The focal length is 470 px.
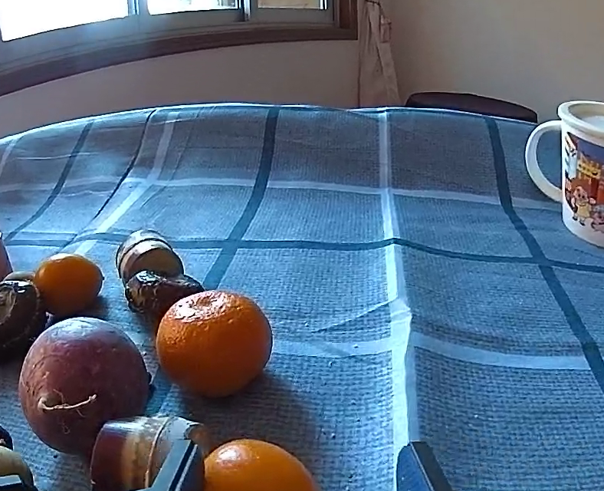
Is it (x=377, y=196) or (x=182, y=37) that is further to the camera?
(x=182, y=37)

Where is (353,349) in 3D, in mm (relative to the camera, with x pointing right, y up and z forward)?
(24, -47, 209)

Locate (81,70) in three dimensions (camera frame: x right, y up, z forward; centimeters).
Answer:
(-64.8, 55.0, 124.2)

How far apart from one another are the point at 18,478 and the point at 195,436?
57mm

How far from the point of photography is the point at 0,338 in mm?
199

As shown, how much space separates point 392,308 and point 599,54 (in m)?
2.35

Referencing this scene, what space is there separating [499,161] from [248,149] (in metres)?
0.23

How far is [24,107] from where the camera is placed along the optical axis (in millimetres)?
1125

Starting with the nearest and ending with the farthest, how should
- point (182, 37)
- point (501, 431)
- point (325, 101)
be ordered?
point (501, 431) → point (182, 37) → point (325, 101)

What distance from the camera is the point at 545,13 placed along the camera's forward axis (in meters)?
1.92

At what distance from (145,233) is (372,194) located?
196mm

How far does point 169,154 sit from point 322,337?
291 mm

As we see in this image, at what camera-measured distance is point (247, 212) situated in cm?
36.3

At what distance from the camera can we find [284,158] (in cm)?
42.2

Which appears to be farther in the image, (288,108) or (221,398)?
(288,108)

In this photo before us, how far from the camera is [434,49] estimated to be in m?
2.36

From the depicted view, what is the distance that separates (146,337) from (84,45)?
1.39 m

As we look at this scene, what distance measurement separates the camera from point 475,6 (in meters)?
2.13

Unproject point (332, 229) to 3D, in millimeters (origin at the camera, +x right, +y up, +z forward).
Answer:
(21, 12, 328)

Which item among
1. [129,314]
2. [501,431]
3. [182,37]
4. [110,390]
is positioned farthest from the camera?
[182,37]

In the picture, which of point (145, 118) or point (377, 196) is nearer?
point (377, 196)

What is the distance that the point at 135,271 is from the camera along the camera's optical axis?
0.24 metres

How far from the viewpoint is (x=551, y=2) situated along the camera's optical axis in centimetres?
187.6
